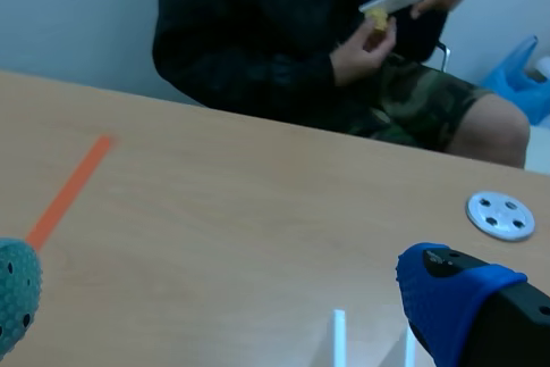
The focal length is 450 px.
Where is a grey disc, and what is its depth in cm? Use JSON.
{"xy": [500, 215], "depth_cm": 51.4}
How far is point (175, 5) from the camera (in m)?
0.69
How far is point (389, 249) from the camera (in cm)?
48.0
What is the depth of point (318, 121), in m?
0.78
